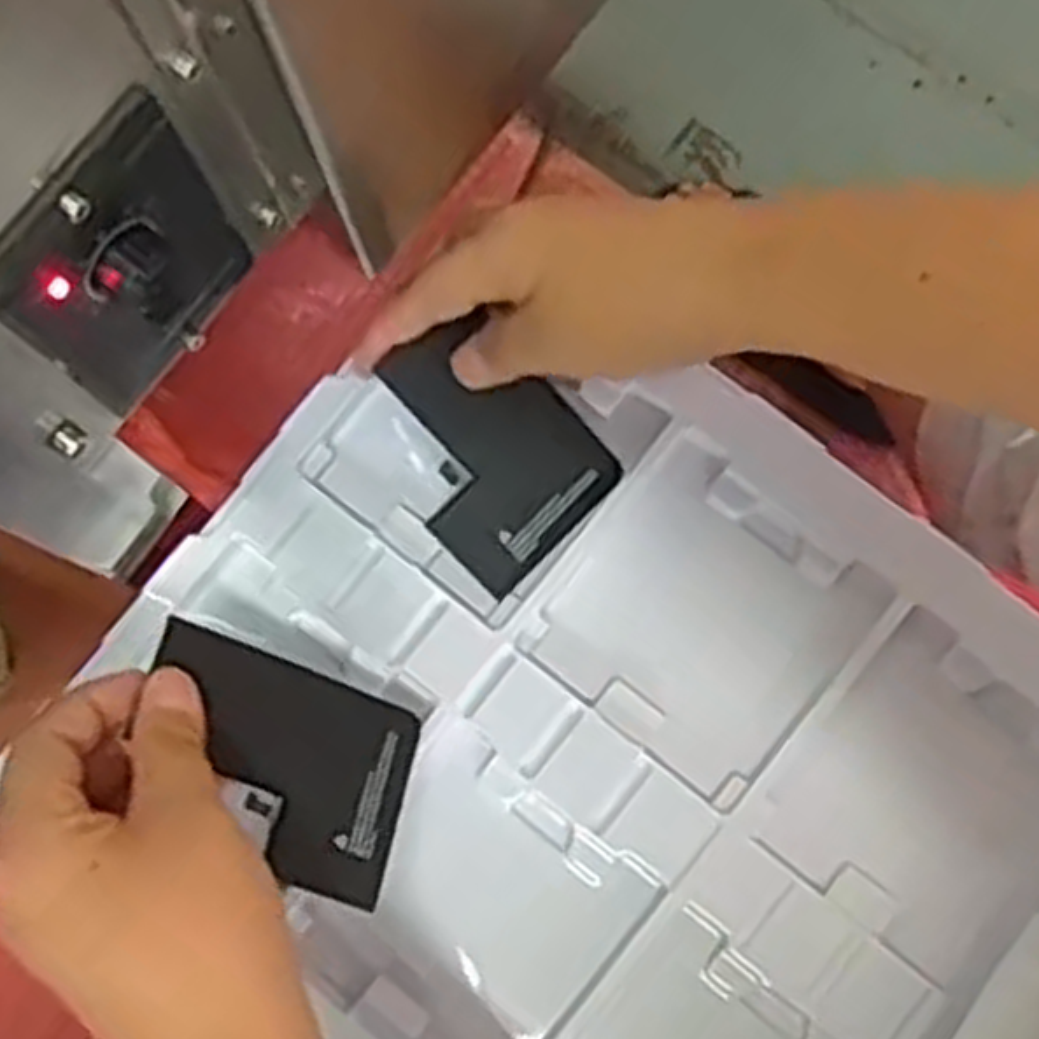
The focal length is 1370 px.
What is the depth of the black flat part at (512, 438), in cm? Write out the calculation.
Opposite edges: (388, 353), (564, 539)
Actual span ≈ 8.9 cm
Span in pixels = √((564 - 388)² + (539 - 353)²) = 256 px
Distance from the camera = focal length × actual span / span in pixels = 1370 × 8.9 / 256 = 47.6 cm
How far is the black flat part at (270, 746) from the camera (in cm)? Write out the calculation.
Opposite edges: (152, 660), (412, 765)
Actual span ≈ 8.7 cm
Span in pixels = √((412 - 152)² + (765 - 660)²) = 280 px
Distance from the camera = focal length × actual span / span in pixels = 1370 × 8.7 / 280 = 42.6 cm
